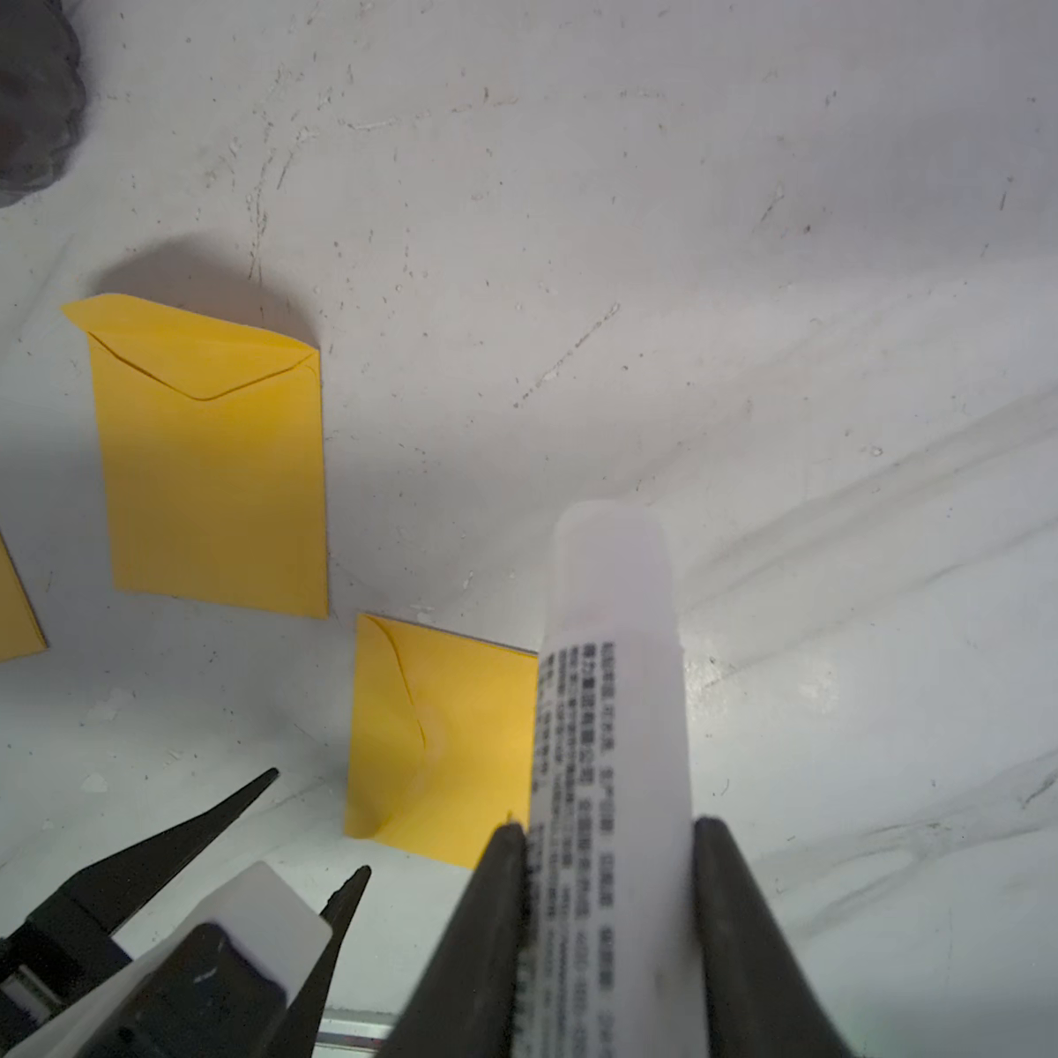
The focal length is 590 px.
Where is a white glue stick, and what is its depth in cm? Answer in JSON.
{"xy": [611, 957], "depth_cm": 6.9}
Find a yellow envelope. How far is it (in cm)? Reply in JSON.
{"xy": [205, 391], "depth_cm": 25.4}
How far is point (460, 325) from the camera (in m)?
0.232
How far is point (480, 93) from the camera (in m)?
0.214
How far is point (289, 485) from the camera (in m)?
0.258
